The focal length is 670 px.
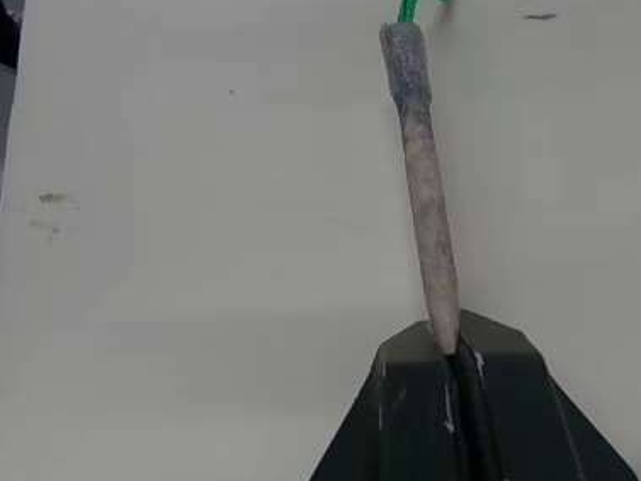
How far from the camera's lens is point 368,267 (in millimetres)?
106

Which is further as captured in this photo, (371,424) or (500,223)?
(500,223)

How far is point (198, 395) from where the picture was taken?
102mm

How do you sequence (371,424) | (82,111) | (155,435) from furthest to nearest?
(82,111) → (155,435) → (371,424)

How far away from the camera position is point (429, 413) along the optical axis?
0.066 meters

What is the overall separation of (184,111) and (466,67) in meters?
0.052

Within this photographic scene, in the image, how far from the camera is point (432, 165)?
103mm

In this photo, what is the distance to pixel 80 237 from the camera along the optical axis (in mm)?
116

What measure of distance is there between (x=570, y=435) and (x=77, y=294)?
0.265 feet

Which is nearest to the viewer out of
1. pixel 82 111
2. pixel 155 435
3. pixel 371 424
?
pixel 371 424

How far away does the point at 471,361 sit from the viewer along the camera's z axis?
7.4cm

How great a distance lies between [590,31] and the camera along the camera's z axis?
0.404ft

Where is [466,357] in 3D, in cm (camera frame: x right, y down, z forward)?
(1.7, 1.4, 7.5)

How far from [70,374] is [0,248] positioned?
0.027 meters

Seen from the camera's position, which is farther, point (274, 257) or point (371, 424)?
point (274, 257)

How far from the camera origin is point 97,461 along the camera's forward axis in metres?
0.099

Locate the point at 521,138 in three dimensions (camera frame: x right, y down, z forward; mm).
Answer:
(34, -17, 113)

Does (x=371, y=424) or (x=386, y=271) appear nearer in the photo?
(x=371, y=424)

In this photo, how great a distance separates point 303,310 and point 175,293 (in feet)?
0.070

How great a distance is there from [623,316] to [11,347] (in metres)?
0.096

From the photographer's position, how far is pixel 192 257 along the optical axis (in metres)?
0.113

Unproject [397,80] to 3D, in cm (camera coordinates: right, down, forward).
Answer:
(1.3, -2.7, 11.2)
